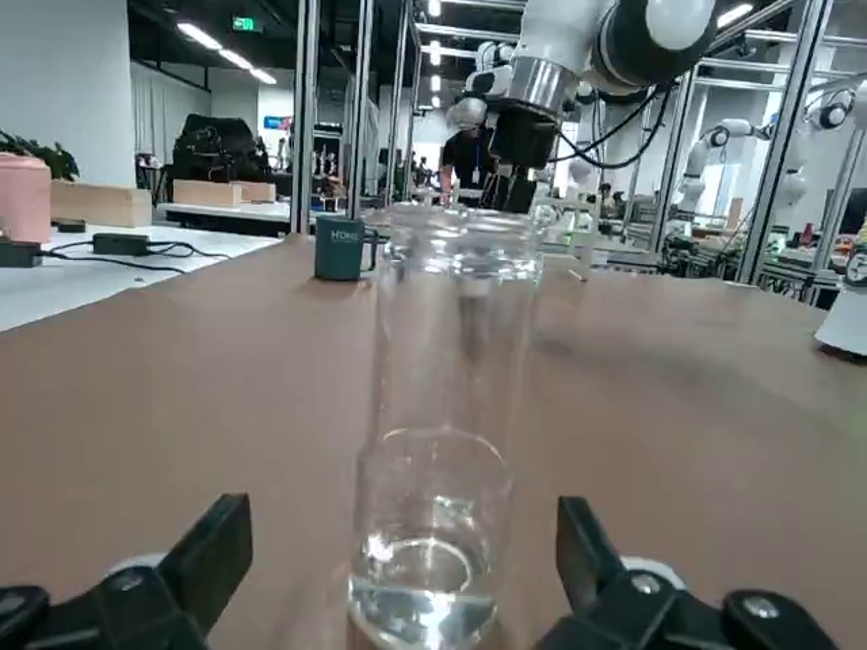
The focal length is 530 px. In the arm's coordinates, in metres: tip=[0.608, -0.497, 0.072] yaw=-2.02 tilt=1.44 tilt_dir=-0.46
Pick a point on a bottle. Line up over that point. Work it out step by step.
Bottle: at (436, 447)
Spot straight below the gripper: below the picture
Gap right in the picture ≈ 0.008 m
Gap up in the picture ≈ 0.016 m
Picture right, in the arm's axes = (cos(yaw), sin(yaw)) = (cos(-2.02), sin(-2.02)) = (-0.434, -0.901)
Picture up, in the arm's axes = (-sin(yaw), cos(yaw)) = (0.901, -0.434)
Move = gap right * picture right + gap up * picture up = 0.008 * (-0.434, -0.901) + 0.016 * (0.901, -0.434) = (0.011, -0.014) m
Goal = tip + move = (0.608, -0.497) + (0.011, -0.014) = (0.619, -0.511) m
Length of the move = sqrt(0.011^2 + (-0.014)^2) = 0.018 m
Lined up before moving (within 0.02 m)? 0.018 < 0.02, so yes
